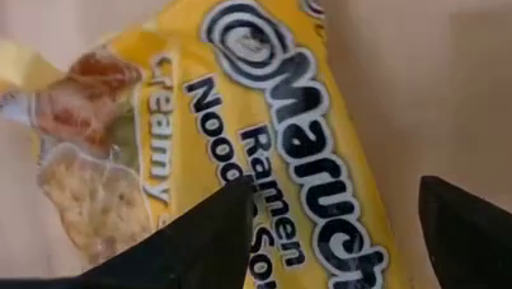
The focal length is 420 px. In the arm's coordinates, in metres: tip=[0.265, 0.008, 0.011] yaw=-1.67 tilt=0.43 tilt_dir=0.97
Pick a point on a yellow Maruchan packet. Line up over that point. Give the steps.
Yellow Maruchan packet: pixel (267, 144)
Where the gripper would land: (343, 190)
Offset right in the picture ≈ -0.017 m
Offset up in the picture ≈ 0.012 m
Picture right, in the arm's axes = (cos(yaw), sin(yaw)) = (cos(-1.67), sin(-1.67)) = (-0.099, -0.995)
Picture up, in the arm's axes = (-sin(yaw), cos(yaw)) = (0.995, -0.099)
Move = offset right * picture right + offset up * picture up = -0.017 * (-0.099, -0.995) + 0.012 * (0.995, -0.099) = (0.014, 0.016) m
New position = tip + move = (0.265, 0.008) + (0.014, 0.016) = (0.279, 0.024) m
Distance to move = sqrt(0.014^2 + 0.016^2) = 0.021 m
Lined up before moving (within 0.02 m)? 0.021 >= 0.02, so no
